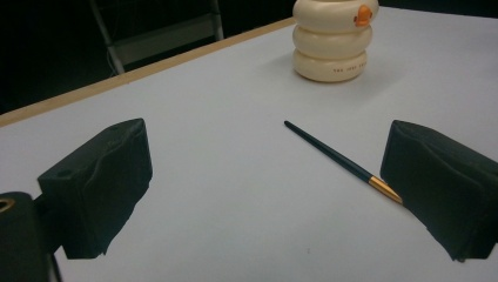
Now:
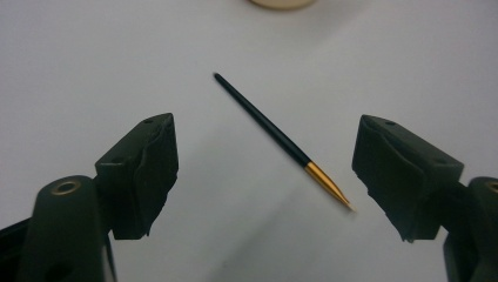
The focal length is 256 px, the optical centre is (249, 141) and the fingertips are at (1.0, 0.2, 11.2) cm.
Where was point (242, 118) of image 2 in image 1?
[308, 148]
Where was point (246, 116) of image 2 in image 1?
[310, 148]
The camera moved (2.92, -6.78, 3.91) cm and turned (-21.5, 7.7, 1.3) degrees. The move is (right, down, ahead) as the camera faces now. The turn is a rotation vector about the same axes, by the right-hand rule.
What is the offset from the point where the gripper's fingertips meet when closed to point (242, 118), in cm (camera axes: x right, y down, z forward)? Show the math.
In image 1: (308, 148)
Lens distortion: small
Without the rotation = (308, 148) rotated by (21.5, -7.7, -1.3) degrees = (274, 48)
Parallax in y = 48 − 118 = -70 px
Pixels from centre = 48 − 141 = -93 px
Depth = (focal length × move down − pixels from centre × move ahead) / parallax = (256 × (-6.78) − (-93) × 3.91) / (-70) = (-1735.68 − (-363.63)) / (-70) = -1372.05 / (-70) = 19.6 cm
Right of the camera = (x − centre x) × depth / focal length = (242 − 249) × 19.6 / 256 = -0.5 cm
Down from the camera = (y − centre y) × depth / focal length = (118 − 141) × 19.6 / 256 = -1.8 cm
Offset = (right, down, depth) − fingertips = (-0.5, -1.8, 19.6) − (1.0, 0.2, 11.2) = (-1.5, -2.0, 8.4) cm
Would closing now pinch that exact spot? no
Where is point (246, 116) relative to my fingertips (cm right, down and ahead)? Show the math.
In image 1: (310, 148)
Lens distortion: small
Without the rotation = (310, 148) rotated by (21.5, -7.7, -1.3) degrees = (276, 48)
Parallax in y = 48 − 116 = -68 px
Pixels from centre = 48 − 141 = -93 px
Depth = (focal length × move down − pixels from centre × move ahead) / parallax = (256 × (-6.78) − (-93) × 3.91) / (-68) = (-1735.68 − (-363.63)) / (-68) = -1372.05 / (-68) = 20.2 cm
Right of the camera = (x − centre x) × depth / focal length = (246 − 249) × 20.2 / 256 = -0.2 cm
Down from the camera = (y − centre y) × depth / focal length = (116 − 141) × 20.2 / 256 = -2.0 cm
Offset = (right, down, depth) − fingertips = (-0.2, -2.0, 20.2) − (1.0, 0.2, 11.2) = (-1.2, -2.2, 9.0) cm
Would closing now pinch that exact spot? no
